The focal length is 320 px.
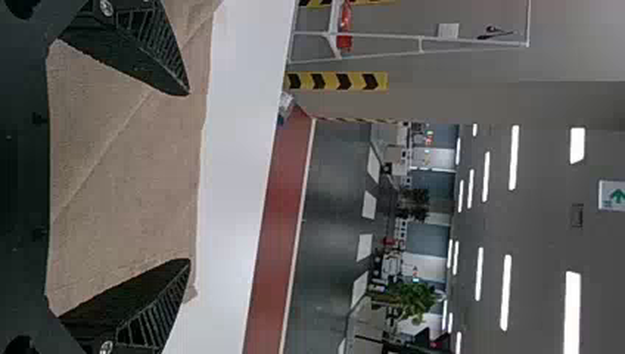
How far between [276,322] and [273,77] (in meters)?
2.690

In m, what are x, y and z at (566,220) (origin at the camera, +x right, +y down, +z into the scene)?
(2.810, 0.506, 3.572)

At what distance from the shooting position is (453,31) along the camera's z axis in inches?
80.97

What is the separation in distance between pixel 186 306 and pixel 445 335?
6412 millimetres

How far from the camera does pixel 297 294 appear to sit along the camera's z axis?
3303 millimetres

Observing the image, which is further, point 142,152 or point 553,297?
point 553,297

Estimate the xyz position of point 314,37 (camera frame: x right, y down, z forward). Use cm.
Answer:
(-2.0, -101.6, 235.0)

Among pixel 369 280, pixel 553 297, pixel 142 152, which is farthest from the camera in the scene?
pixel 369 280

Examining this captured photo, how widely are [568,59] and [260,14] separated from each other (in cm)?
205.8

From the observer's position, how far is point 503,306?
5452mm

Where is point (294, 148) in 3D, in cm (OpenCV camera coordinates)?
(-20.8, -24.4, 286.4)

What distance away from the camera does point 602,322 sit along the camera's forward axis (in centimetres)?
276.3

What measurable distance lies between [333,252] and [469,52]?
3.308 meters

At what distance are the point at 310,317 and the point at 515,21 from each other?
3460mm

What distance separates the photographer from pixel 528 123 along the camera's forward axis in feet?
8.085

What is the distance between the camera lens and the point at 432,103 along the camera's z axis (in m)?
2.355

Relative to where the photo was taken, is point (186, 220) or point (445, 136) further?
point (445, 136)

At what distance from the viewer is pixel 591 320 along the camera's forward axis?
291.2cm

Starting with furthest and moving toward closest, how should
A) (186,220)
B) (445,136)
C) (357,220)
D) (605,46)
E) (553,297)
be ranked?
1. (445,136)
2. (357,220)
3. (553,297)
4. (605,46)
5. (186,220)

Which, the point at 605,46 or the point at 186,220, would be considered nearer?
the point at 186,220

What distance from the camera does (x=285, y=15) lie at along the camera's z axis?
605mm

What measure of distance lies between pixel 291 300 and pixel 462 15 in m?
2.769

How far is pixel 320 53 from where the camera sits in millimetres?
2290
